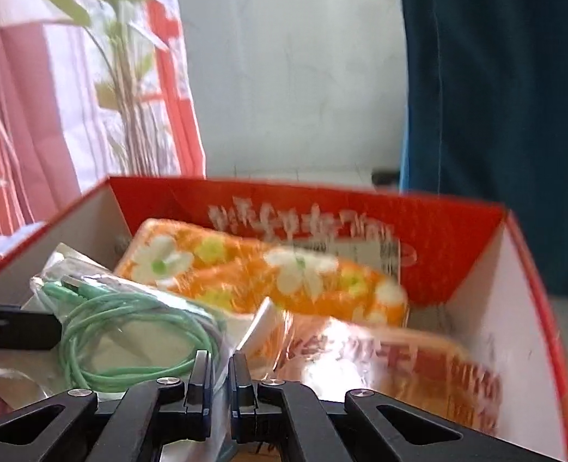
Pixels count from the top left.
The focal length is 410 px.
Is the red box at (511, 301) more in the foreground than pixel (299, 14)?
Yes.
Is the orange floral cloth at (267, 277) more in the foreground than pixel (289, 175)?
Yes.
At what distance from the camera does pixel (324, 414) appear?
7.9 centimetres.
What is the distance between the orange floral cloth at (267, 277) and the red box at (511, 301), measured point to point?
13.8 centimetres.
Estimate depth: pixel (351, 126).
195.1 centimetres.
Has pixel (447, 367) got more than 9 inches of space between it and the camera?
No.
